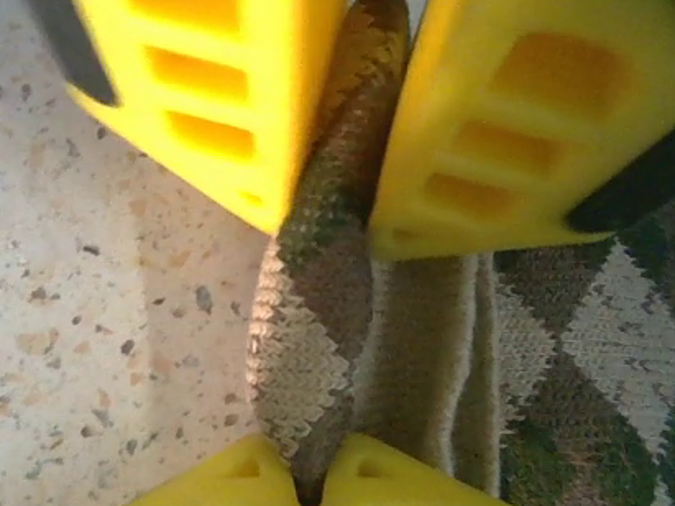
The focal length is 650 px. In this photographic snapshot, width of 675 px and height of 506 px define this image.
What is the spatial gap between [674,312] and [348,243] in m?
0.069

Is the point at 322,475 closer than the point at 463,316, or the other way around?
the point at 322,475

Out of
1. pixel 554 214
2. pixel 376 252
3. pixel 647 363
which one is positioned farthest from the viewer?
pixel 647 363

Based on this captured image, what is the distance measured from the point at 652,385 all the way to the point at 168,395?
8.2 centimetres

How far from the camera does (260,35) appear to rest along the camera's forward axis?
52 millimetres

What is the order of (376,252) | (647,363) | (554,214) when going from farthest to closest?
(647,363) > (376,252) > (554,214)

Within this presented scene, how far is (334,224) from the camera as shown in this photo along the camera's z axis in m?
0.081

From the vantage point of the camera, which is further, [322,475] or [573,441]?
[573,441]

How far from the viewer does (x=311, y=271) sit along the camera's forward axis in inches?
3.18

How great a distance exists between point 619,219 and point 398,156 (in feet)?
0.075

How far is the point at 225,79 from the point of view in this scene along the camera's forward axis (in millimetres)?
61

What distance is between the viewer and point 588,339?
112 millimetres

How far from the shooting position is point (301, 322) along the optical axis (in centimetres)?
8.1

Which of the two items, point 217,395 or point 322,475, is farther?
point 217,395

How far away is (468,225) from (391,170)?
0.011m

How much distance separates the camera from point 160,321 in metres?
0.101

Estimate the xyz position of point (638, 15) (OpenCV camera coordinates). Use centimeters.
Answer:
(1.9, -1.5, 4.1)

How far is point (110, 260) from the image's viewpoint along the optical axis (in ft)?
0.331

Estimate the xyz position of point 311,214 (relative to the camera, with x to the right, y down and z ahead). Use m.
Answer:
(-0.003, -0.005, 0.081)

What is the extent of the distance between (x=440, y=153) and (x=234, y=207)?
0.116 ft

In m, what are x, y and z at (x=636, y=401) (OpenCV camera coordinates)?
(0.051, 0.025, 0.112)

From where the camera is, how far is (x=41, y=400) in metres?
0.094
